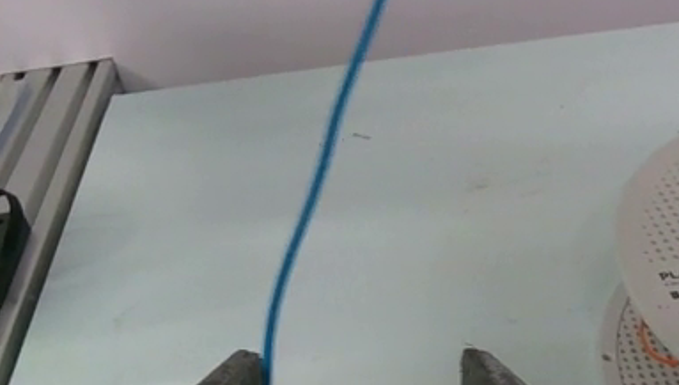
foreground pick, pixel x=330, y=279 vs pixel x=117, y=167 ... pixel x=330, y=279
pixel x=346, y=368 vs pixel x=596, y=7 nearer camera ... pixel x=346, y=368
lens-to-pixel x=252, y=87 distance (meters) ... 0.561
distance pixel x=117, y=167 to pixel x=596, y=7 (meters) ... 0.390
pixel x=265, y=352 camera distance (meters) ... 0.345
